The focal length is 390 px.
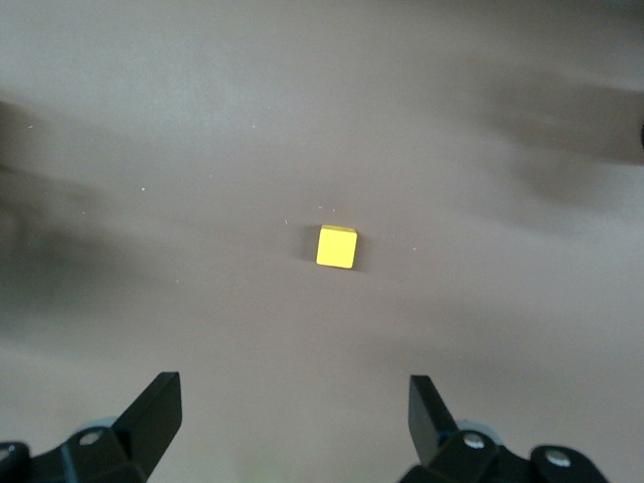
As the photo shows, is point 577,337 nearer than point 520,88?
No

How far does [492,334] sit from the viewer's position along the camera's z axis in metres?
0.590

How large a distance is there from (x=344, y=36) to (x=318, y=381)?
0.515m

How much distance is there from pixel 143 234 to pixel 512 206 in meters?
0.553

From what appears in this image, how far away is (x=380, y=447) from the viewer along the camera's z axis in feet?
2.063

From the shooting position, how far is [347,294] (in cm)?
59.3

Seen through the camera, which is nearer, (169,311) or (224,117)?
(224,117)

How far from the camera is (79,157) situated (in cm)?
58.4

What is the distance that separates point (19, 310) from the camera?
0.628m

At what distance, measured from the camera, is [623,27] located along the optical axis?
20.30 inches

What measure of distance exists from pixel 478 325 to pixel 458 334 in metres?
0.033

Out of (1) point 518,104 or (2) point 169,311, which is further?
(2) point 169,311

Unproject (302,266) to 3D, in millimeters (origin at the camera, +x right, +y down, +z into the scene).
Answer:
(-34, 35, 591)

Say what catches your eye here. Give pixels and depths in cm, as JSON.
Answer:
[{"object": "block", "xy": [336, 248], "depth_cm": 53.0}]

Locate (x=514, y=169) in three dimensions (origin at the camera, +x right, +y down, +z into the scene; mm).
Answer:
(271, -105, 551)

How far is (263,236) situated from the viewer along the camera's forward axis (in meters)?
0.587

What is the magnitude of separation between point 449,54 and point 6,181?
68.6 cm

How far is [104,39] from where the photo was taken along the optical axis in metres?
0.556
